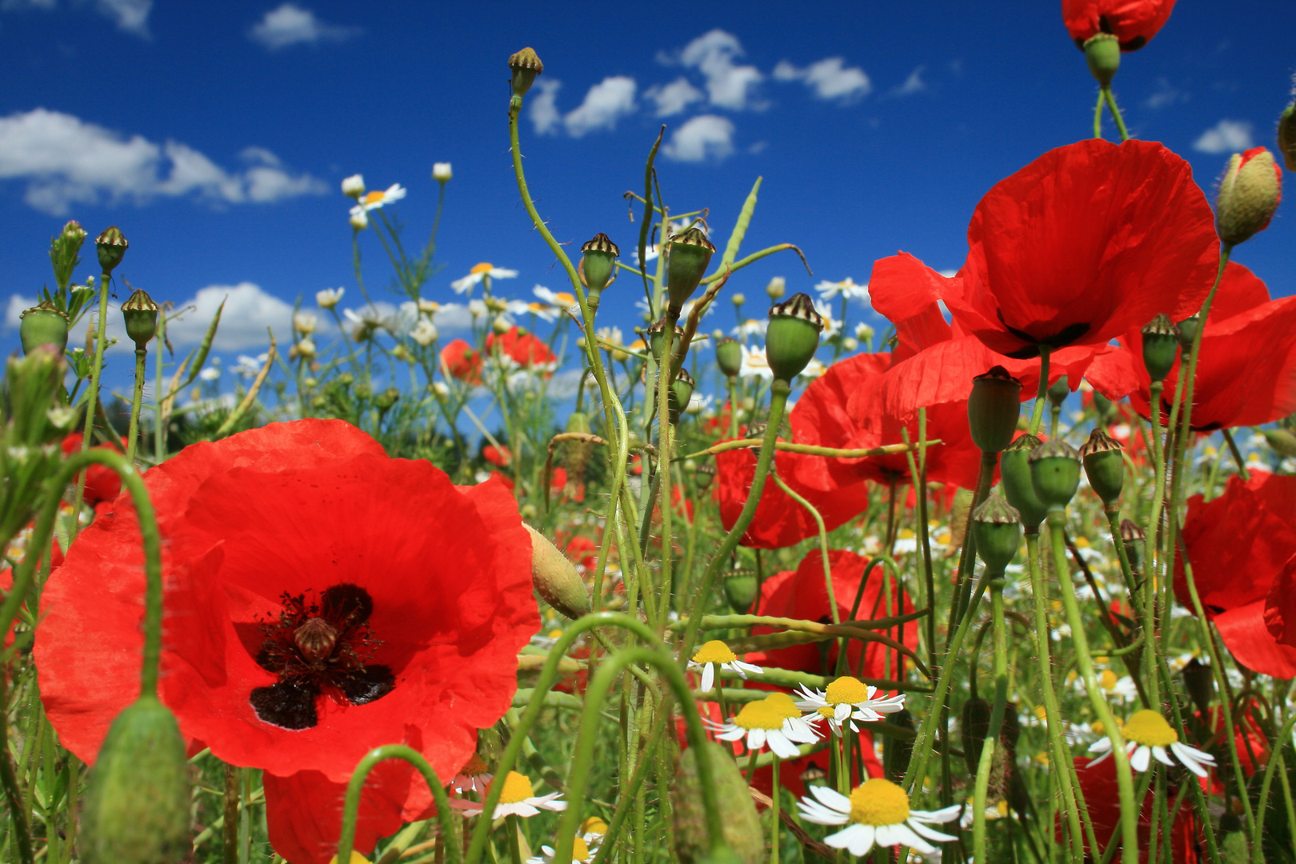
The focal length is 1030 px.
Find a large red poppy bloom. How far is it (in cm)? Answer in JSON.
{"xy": [1084, 248], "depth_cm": 20.4}
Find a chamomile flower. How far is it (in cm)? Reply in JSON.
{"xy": [1154, 744], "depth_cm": 19.5}
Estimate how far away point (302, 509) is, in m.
0.192
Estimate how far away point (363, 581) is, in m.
0.207
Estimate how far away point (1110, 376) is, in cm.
24.0
